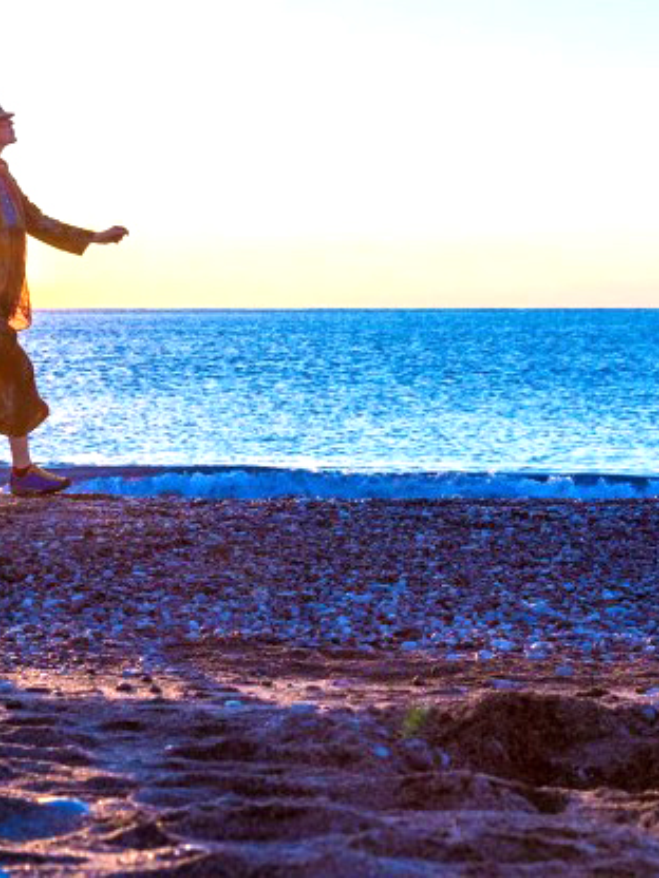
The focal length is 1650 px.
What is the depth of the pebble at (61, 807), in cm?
332.2
